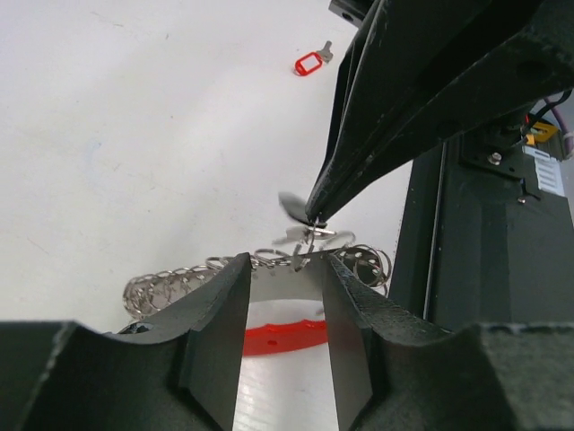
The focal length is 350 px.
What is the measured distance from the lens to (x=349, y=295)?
0.10 m

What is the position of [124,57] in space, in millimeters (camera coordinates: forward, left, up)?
(425, 201, 200)

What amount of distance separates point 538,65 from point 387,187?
0.28 meters

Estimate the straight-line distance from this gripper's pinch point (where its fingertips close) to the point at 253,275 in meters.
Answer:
0.04

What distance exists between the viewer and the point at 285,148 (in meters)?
0.37

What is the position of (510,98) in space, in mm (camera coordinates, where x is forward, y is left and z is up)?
(98, -62, 34)

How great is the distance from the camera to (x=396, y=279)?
0.982 ft

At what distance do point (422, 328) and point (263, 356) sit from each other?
195 millimetres

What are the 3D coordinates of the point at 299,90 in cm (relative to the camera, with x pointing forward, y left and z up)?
(43.0, -1.3, 16.0)

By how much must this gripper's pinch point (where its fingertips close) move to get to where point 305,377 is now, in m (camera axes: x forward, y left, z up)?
(0.094, -0.013, -0.091)

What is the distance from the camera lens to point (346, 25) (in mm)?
534

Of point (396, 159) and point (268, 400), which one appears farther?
point (268, 400)

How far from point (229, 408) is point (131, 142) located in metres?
0.31

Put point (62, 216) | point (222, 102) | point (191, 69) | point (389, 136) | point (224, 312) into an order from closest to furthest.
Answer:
1. point (224, 312)
2. point (389, 136)
3. point (62, 216)
4. point (222, 102)
5. point (191, 69)

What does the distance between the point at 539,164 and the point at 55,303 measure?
0.50 meters

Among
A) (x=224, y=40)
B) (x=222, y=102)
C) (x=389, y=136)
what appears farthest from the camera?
(x=224, y=40)

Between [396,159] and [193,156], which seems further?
[193,156]

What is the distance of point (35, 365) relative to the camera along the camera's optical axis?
3.2 centimetres

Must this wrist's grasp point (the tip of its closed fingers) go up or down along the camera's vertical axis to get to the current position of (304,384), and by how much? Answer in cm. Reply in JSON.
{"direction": "down", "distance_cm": 9.5}

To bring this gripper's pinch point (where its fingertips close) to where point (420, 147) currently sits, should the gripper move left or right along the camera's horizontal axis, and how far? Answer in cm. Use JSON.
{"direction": "right", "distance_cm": 4.9}

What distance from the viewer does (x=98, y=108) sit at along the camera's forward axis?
0.37 meters

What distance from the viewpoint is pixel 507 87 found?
0.10 metres

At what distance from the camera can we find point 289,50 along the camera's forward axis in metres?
0.48

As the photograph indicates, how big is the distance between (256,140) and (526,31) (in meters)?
0.31

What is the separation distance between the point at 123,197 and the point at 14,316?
11.8cm

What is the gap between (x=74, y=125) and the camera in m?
0.35

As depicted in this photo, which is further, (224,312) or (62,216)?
(62,216)
